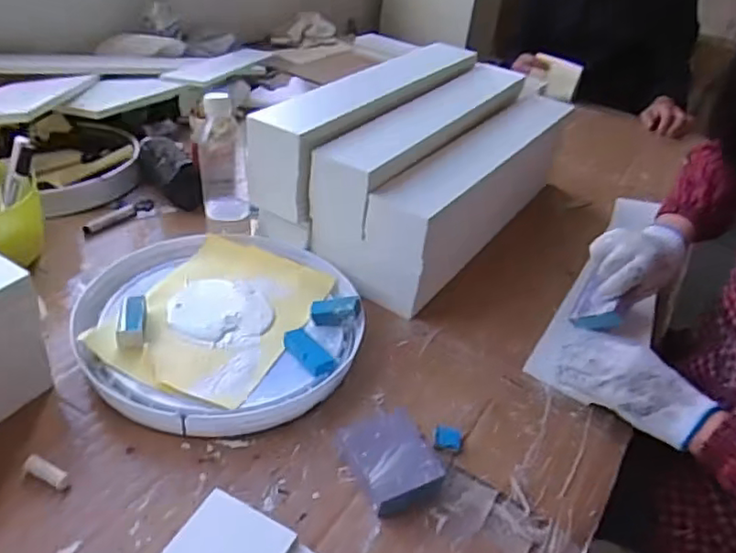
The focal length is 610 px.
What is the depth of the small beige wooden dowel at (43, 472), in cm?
52.0
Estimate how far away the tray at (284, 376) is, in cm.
68.0
